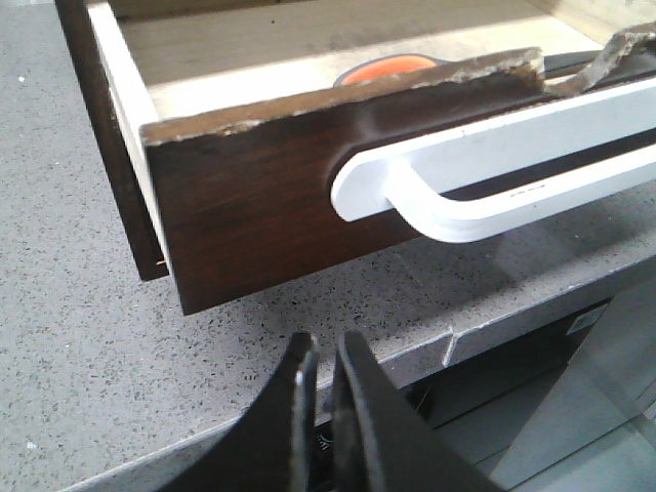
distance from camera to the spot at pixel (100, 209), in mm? 382 millimeters or so.
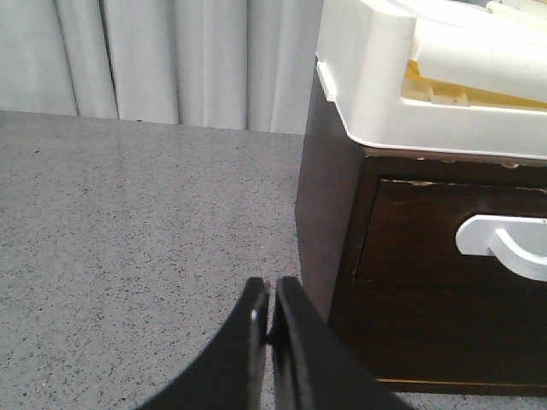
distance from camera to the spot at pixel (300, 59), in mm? 693 millimeters or so.
